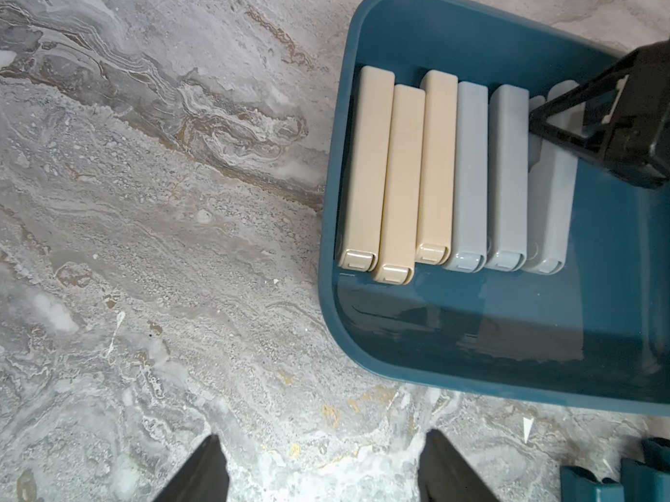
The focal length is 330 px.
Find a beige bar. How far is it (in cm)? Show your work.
Pixel: (404, 154)
Endpoints: (391, 283), (415, 88)
Size in pixels = sqrt((415 - 391)**2 + (283 - 88)**2) = 196 px
Actual size ~ 14.1 cm
Distance from the camera = focal length * actual size / size in pixels = 330 * 14.1 / 196 = 23.7 cm
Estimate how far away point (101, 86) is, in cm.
24.3
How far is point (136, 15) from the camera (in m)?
0.257
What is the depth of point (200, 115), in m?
0.255
